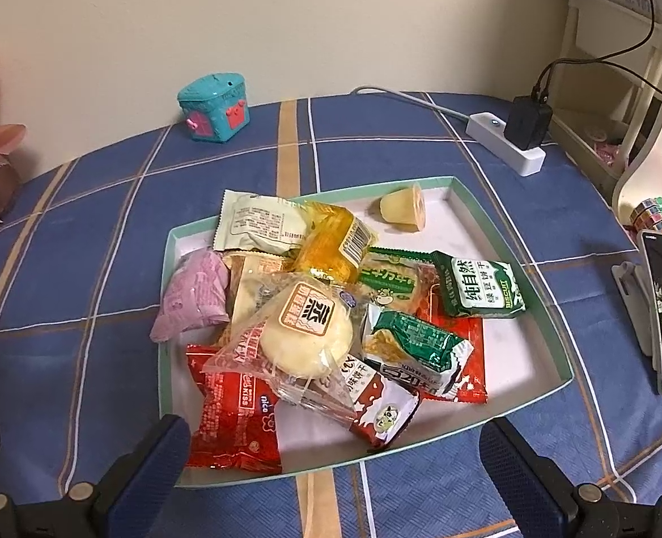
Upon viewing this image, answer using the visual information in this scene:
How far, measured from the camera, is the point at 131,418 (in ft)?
0.736

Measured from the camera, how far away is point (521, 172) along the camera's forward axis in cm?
39.6

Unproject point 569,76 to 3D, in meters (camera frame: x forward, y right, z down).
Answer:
(0.470, 0.443, -0.384)

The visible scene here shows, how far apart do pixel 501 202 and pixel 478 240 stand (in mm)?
83

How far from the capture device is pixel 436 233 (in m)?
0.329

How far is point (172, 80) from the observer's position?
471 mm

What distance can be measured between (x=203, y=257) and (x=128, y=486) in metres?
0.220

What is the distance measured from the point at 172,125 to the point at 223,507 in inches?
22.48

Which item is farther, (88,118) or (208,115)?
(88,118)

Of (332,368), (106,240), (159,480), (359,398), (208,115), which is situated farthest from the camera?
(208,115)

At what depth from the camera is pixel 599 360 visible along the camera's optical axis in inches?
9.25

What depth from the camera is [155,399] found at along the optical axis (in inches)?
9.25

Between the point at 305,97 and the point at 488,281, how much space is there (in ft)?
1.486

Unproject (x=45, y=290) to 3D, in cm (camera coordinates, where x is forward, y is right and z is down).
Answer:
(31.6, -34.4, 1.2)

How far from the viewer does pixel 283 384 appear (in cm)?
17.0

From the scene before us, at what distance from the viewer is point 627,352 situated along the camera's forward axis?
23.7 centimetres

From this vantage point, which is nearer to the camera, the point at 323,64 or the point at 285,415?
the point at 285,415

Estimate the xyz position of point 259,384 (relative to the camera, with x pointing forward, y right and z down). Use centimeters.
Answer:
(20.1, -4.4, 7.0)

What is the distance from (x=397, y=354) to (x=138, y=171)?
1.464 ft

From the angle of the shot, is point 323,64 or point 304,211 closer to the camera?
point 304,211

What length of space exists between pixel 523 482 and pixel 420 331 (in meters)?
0.130

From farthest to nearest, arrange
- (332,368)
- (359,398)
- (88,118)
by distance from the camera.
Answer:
(88,118) > (359,398) > (332,368)

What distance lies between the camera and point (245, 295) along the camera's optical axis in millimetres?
238
